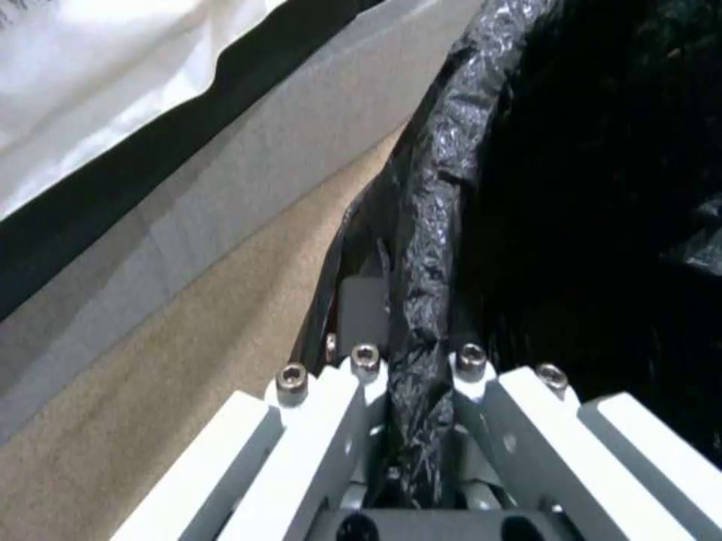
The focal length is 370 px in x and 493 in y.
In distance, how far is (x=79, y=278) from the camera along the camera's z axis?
0.377 m

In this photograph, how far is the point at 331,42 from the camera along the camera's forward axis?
51.8cm

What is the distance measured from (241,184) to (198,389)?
0.682ft

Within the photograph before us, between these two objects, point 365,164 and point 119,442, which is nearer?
point 119,442

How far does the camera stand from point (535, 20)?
132 millimetres

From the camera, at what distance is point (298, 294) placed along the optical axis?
1.744 ft

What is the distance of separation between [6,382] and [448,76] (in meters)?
0.477

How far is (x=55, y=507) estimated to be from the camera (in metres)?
0.378

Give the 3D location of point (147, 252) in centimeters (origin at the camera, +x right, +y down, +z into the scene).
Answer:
(-25.5, -1.4, 43.2)

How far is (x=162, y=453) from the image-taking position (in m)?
0.413

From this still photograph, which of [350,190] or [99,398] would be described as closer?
[99,398]

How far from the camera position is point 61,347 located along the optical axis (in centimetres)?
40.1

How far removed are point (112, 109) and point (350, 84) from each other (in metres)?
0.387

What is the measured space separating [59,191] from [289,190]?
337mm

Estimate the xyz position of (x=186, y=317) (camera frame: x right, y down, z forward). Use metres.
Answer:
(-0.240, 0.050, 0.496)

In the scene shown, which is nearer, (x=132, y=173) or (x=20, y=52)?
(x=20, y=52)

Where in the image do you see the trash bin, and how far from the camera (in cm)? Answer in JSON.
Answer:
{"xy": [587, 188], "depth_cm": 21.2}

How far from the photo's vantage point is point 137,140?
308mm
